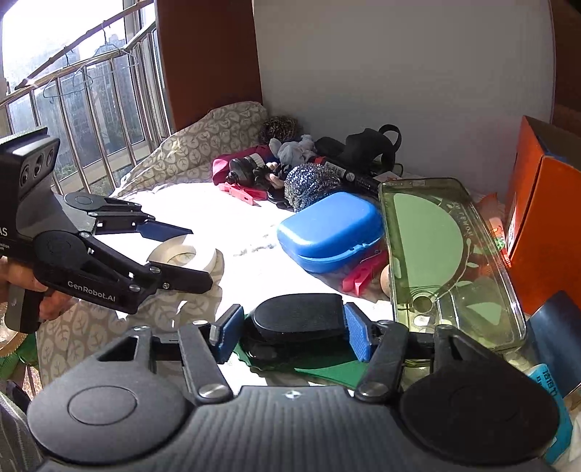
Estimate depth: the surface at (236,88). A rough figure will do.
41 centimeters or so.
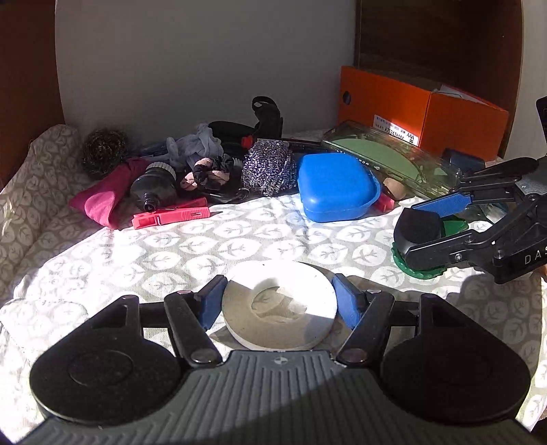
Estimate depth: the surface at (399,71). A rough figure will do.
35 centimeters or so.
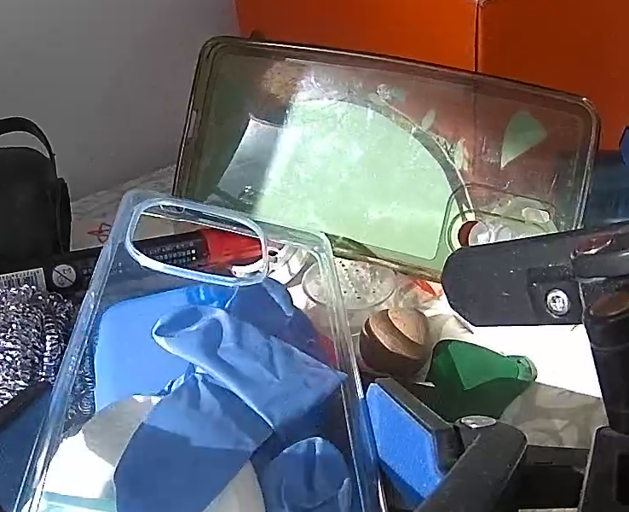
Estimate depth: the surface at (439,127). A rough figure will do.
23 centimeters or so.
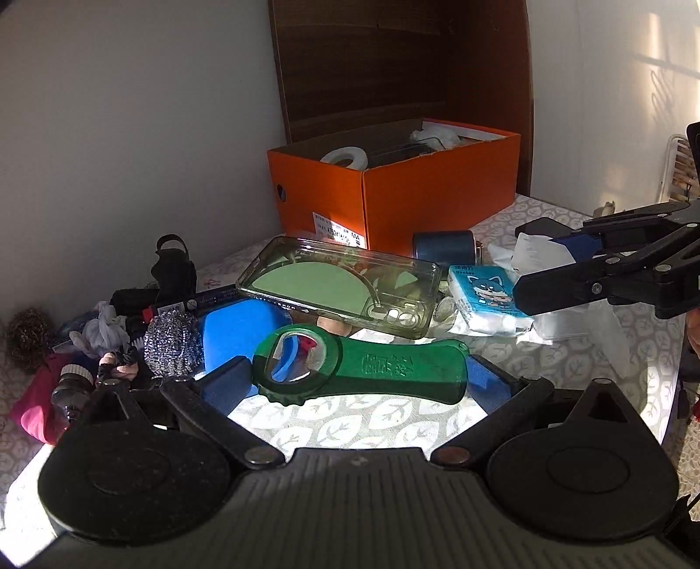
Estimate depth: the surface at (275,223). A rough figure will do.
39 centimeters or so.
